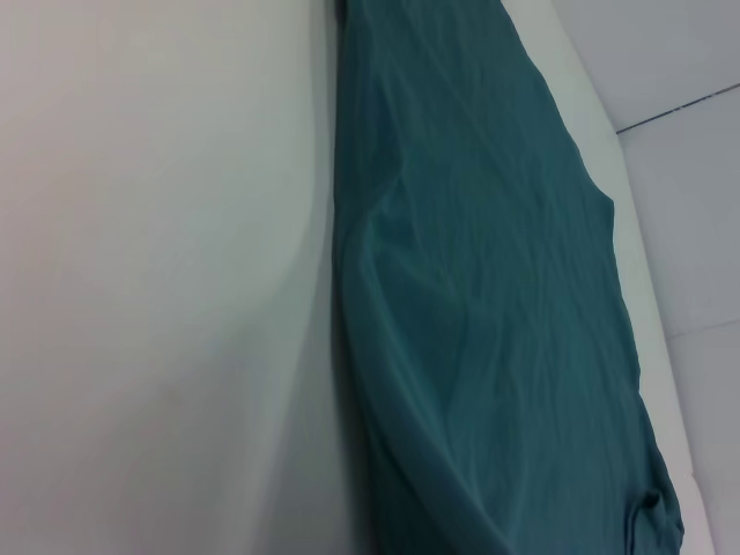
From the spot at pixel column 546, row 409 to the shirt at column 497, row 301 it is 0.08 m.
Comparing the shirt at column 497, row 301 with the spot at pixel column 60, row 519, the object at greater depth is the shirt at column 497, row 301.
Looking at the spot at pixel column 510, row 283 and the spot at pixel column 186, row 211, the camera sits closer to the spot at pixel column 186, row 211.
Of the spot at pixel column 117, row 303 and the spot at pixel column 546, row 409, the one nearer the lens is the spot at pixel column 117, row 303.
